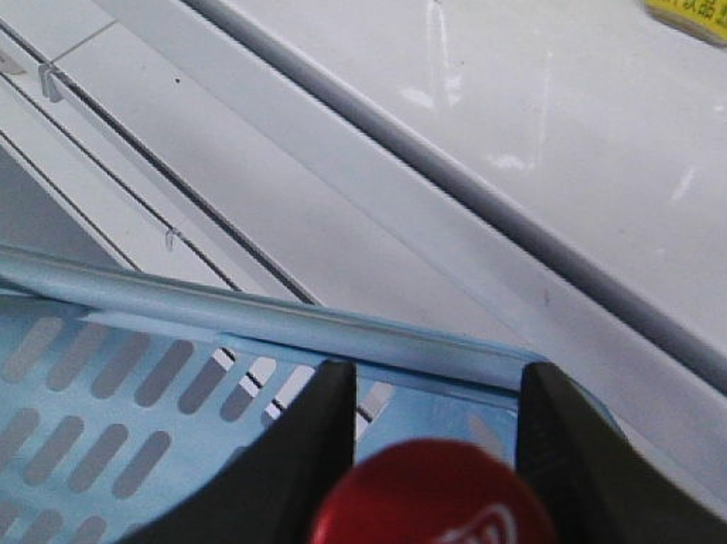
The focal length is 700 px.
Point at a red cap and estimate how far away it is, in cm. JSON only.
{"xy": [434, 529], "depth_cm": 7.6}
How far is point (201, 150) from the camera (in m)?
0.601
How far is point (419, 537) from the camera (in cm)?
7.4
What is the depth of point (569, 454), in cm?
9.2
